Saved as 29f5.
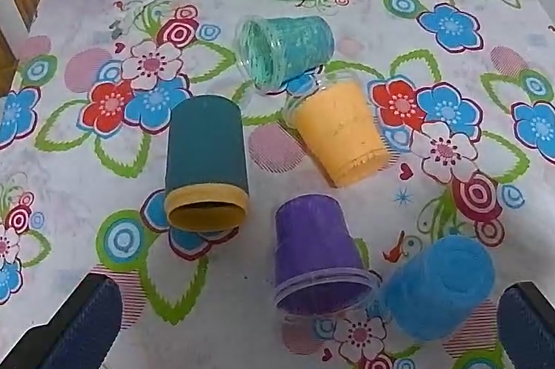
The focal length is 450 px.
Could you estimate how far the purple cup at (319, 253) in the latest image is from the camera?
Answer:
29.8 centimeters
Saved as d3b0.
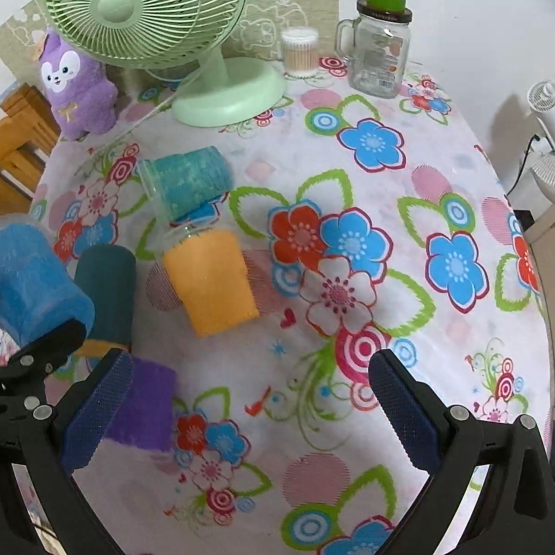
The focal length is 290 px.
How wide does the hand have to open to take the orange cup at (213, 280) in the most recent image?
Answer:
6.0 centimeters
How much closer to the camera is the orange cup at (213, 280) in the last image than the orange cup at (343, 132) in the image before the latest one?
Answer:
16.0 centimeters
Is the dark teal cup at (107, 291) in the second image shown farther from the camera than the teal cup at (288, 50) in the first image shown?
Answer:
No
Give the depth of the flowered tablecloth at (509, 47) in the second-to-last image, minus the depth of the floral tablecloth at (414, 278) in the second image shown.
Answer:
29.2 centimeters
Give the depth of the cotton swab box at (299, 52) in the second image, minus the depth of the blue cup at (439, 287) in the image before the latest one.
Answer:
4.4 centimeters
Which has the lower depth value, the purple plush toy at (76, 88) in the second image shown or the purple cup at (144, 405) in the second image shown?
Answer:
The purple cup
